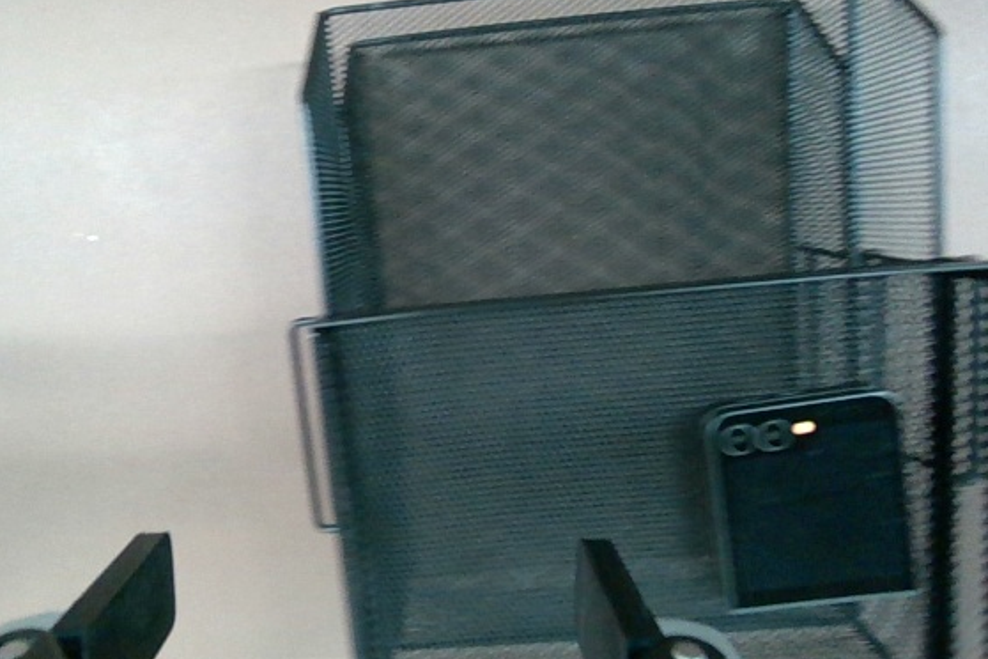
In camera coordinates, the small squarish black phone at pixel (810, 498) has a depth of 26 centimeters.
The small squarish black phone at pixel (810, 498) is roughly 7 centimeters across.
